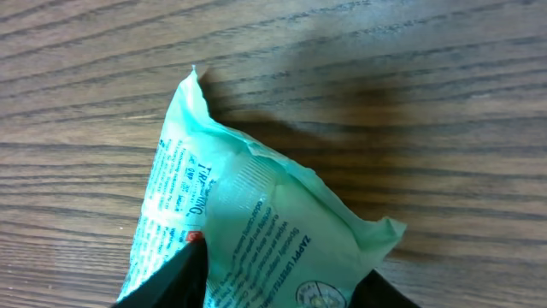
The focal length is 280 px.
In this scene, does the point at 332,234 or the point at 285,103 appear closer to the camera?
the point at 332,234

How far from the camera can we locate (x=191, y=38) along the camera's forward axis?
95 mm

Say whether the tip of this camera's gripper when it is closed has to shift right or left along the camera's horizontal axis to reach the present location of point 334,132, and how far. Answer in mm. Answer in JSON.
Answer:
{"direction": "right", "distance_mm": 21}

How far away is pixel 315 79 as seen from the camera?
8.9cm

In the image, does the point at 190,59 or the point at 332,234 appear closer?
the point at 332,234

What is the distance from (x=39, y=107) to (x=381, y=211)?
142 mm

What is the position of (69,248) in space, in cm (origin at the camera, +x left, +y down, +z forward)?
(9.6, 4.6, 13.1)

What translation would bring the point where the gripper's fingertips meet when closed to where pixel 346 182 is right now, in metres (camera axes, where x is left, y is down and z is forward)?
(-0.026, -0.025, 0.000)

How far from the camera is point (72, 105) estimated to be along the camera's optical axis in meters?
0.11

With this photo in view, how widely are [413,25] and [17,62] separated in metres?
0.15

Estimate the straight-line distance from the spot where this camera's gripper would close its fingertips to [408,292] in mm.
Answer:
53

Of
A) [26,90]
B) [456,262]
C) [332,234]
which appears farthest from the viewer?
[26,90]

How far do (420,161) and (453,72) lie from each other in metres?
0.03

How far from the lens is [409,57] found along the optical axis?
8.2 centimetres

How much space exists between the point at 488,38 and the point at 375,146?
0.04 m

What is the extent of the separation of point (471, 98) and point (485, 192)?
30mm

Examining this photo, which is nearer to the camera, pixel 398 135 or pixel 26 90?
pixel 398 135

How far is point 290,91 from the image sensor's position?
3.62 inches

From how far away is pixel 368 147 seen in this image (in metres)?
0.09

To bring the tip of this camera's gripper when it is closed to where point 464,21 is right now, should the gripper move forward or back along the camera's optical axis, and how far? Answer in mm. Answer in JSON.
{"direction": "back", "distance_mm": 18}

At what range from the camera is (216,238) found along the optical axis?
0.08 metres

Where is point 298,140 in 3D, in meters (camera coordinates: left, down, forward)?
(-0.009, -0.004, 0.095)

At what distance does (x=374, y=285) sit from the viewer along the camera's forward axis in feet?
0.21

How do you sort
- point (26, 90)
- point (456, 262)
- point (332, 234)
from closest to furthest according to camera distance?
point (332, 234), point (456, 262), point (26, 90)

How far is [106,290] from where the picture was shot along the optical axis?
0.13m

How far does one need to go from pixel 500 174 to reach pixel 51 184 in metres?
0.17

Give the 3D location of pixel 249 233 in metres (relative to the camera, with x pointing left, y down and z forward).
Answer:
(0.006, 0.023, 0.078)
